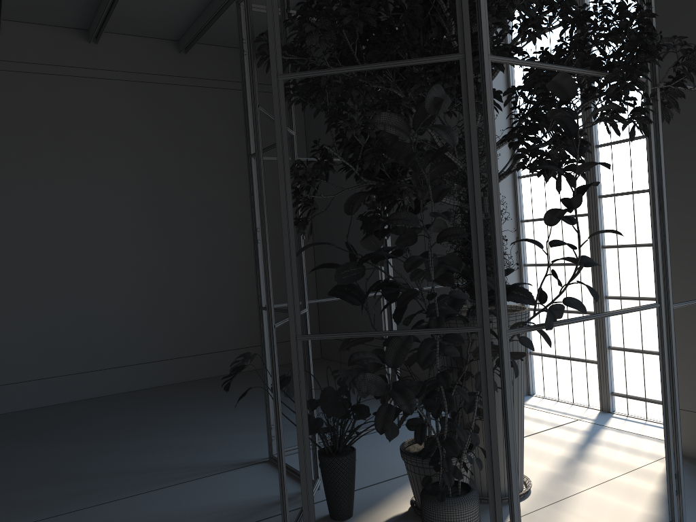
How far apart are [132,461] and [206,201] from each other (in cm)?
390

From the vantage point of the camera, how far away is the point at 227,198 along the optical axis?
796 cm

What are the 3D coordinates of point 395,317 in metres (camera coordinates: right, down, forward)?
(0.26, 0.31, 3.28)

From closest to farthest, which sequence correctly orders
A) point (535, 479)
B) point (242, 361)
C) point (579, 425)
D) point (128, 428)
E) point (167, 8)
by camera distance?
point (242, 361) < point (535, 479) < point (579, 425) < point (128, 428) < point (167, 8)

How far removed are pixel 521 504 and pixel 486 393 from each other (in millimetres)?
1384

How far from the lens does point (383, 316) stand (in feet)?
16.7

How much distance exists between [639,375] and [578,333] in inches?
25.0

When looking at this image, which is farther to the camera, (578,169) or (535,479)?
(535,479)

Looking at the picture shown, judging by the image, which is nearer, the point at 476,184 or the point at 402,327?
the point at 476,184

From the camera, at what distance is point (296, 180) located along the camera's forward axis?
307cm

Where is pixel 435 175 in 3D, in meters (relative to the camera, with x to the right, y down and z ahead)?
(0.48, -0.47, 3.33)

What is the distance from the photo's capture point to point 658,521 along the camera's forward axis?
10.2ft

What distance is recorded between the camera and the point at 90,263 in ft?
23.2

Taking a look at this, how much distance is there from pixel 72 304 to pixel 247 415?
2.70m

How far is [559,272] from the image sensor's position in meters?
5.44

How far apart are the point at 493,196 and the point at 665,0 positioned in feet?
8.25

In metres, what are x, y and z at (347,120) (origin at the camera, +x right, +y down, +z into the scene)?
(0.00, -0.68, 2.90)

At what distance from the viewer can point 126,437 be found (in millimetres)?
5343

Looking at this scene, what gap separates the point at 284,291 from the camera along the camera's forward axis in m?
8.37

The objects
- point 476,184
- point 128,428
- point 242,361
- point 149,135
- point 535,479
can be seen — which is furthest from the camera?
point 149,135

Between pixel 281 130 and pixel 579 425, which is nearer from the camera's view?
pixel 281 130

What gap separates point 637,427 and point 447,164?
2839 mm

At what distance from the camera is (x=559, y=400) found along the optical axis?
5523 millimetres
